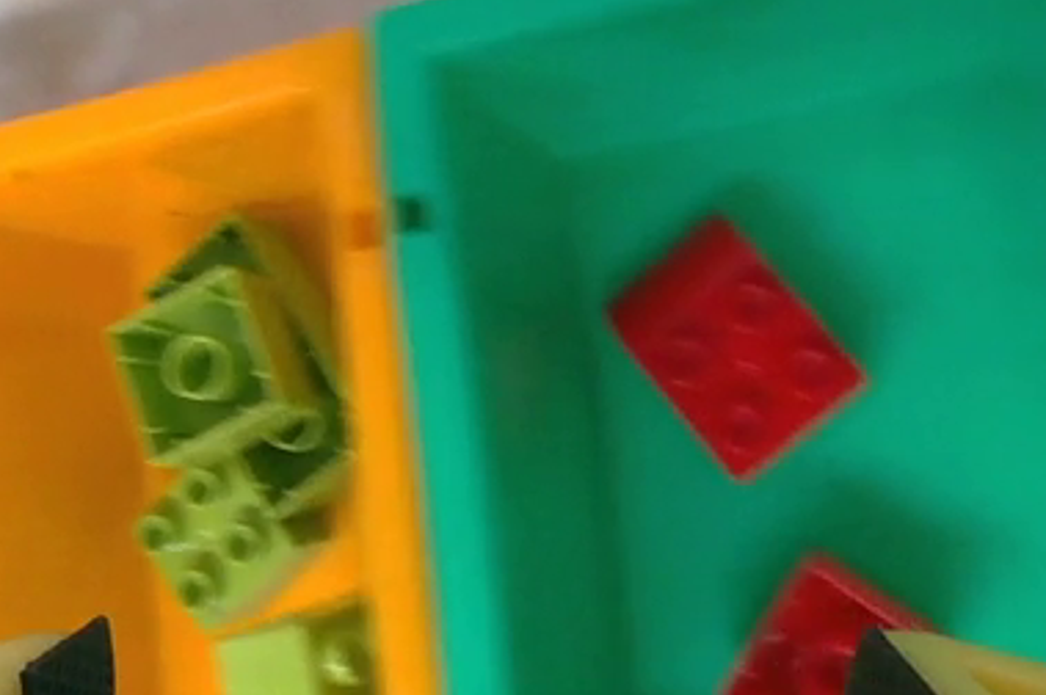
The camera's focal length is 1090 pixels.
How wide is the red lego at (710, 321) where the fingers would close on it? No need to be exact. 31 millimetres
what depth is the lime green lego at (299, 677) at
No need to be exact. 186 millimetres
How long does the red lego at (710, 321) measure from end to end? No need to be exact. 44 millimetres
